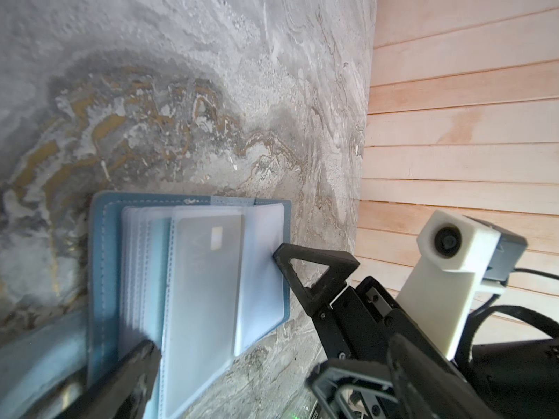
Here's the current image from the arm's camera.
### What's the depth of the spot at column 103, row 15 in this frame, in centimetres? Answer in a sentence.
The camera sees the spot at column 103, row 15 at a depth of 8.2 cm.

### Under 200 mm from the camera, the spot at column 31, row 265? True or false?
true

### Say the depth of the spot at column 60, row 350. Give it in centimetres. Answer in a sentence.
The range from the camera to the spot at column 60, row 350 is 7.8 cm.

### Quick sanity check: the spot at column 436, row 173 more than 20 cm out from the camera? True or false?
true

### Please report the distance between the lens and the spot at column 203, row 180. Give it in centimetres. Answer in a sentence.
The depth of the spot at column 203, row 180 is 12.8 cm.

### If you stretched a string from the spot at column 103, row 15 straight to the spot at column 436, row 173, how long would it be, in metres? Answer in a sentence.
The spot at column 103, row 15 and the spot at column 436, row 173 are 0.584 m apart.

